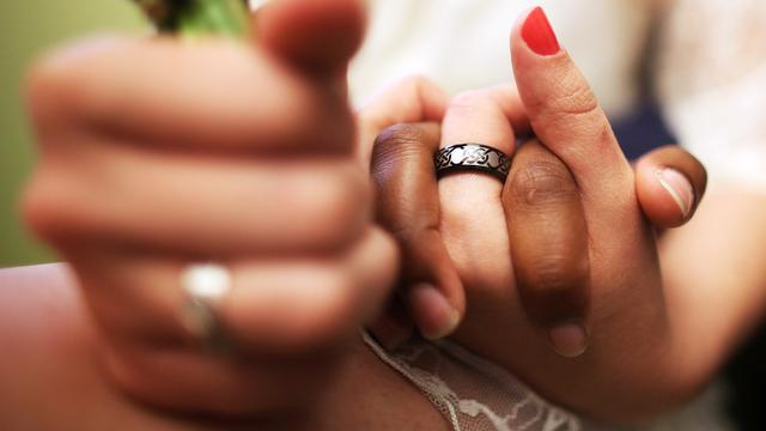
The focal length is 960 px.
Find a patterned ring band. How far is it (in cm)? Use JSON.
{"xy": [472, 161], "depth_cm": 29.0}
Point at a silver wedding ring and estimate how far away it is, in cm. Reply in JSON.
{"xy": [205, 302], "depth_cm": 18.6}
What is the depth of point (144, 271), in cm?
18.9
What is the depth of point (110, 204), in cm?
18.6
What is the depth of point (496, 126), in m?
0.304
